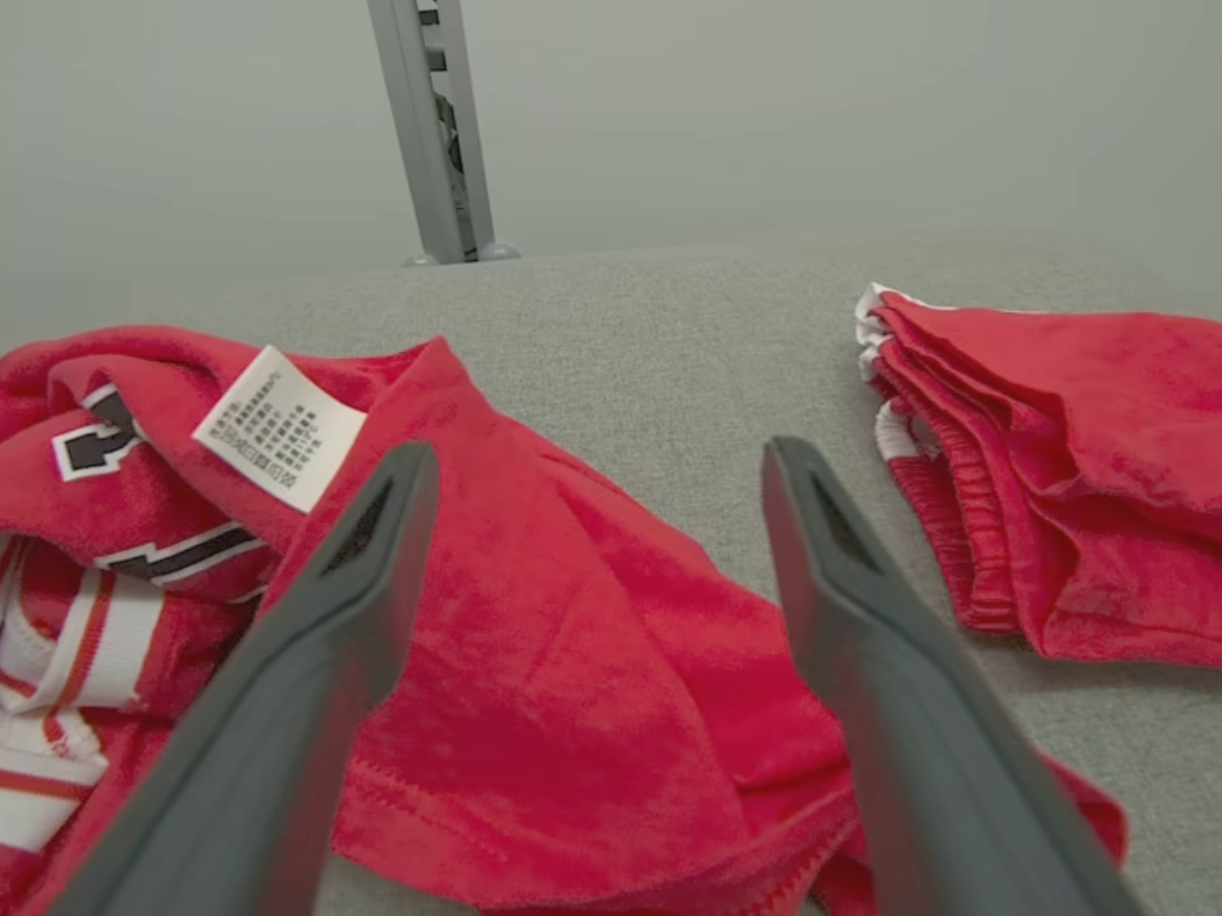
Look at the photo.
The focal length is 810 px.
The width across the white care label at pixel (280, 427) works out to 28 mm.
